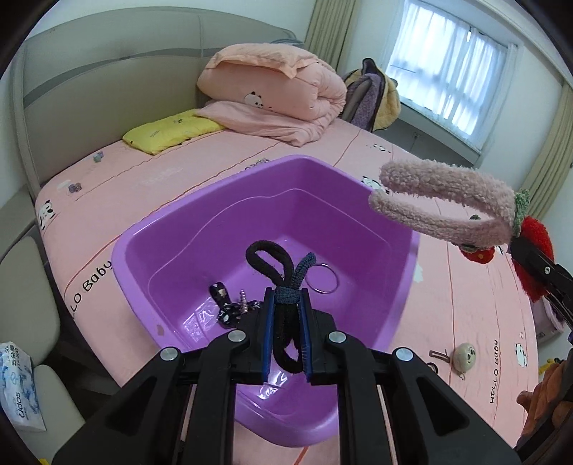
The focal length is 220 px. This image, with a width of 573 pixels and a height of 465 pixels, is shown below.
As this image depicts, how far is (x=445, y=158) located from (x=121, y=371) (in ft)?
10.673

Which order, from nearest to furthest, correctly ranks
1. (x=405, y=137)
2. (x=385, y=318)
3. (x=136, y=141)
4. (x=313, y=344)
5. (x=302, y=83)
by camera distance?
(x=313, y=344) → (x=385, y=318) → (x=136, y=141) → (x=302, y=83) → (x=405, y=137)

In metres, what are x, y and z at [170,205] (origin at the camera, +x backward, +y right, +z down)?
(-0.217, -0.129, -0.038)

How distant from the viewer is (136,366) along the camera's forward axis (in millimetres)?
226

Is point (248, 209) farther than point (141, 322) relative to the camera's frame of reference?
Yes

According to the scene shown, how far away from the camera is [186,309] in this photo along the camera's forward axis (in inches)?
12.04

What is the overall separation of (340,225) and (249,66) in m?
0.799

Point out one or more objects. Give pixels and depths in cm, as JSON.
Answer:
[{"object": "yellow pillow", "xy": [168, 132], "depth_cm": 68.2}, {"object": "small flat clip", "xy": [438, 355], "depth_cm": 33.2}, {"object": "pink panda-print bed", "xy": [222, 171], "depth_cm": 62.8}, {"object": "purple plastic tub", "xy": [143, 243], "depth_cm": 19.0}, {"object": "folded pink quilt", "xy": [272, 89], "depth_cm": 74.6}, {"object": "fuzzy pink headband", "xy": [440, 204], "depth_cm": 84.3}]

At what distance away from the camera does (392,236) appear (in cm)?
34.4

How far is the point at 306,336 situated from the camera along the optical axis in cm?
8.3

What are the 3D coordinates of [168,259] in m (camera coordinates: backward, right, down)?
(-0.236, -0.142, 0.025)

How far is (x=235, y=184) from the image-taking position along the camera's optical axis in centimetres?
28.1

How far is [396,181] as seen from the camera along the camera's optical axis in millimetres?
140

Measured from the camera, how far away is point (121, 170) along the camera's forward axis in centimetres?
52.8

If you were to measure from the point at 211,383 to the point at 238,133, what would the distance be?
0.986 meters

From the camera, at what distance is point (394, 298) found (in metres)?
0.194

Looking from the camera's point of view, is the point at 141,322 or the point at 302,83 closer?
the point at 141,322

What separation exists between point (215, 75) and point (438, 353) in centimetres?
126.0
